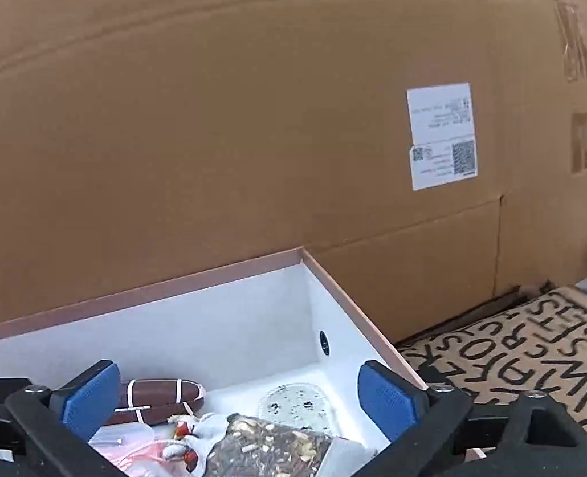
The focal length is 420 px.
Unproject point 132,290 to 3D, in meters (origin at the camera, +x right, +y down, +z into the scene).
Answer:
(-0.130, 0.041, 0.326)

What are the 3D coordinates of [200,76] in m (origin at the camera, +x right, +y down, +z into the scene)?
(-0.067, -0.123, 0.299)

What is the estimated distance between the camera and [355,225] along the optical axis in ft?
1.212

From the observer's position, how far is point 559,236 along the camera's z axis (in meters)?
0.462

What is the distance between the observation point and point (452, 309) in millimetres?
437

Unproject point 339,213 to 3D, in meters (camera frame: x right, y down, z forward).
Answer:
(0.040, -0.021, 0.362)

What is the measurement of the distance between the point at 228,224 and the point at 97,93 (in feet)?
0.479

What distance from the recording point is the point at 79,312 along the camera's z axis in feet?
1.040

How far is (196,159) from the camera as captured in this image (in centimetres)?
31.6

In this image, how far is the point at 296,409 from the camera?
32.4 cm

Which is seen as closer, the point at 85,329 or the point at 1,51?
the point at 1,51

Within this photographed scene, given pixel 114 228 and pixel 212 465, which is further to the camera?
pixel 114 228

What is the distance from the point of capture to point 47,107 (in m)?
0.271

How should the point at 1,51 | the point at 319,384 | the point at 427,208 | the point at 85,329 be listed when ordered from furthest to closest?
the point at 427,208, the point at 319,384, the point at 85,329, the point at 1,51

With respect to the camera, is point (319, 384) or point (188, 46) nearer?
point (188, 46)

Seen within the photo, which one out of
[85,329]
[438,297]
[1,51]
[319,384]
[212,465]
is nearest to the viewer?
[212,465]

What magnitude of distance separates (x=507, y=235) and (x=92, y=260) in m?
0.415

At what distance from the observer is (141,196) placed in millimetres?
312

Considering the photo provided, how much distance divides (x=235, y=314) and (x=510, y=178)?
1.027ft

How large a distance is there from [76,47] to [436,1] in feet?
1.010

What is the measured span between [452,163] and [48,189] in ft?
1.155

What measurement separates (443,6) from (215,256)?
1.011 feet

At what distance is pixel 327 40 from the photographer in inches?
12.48
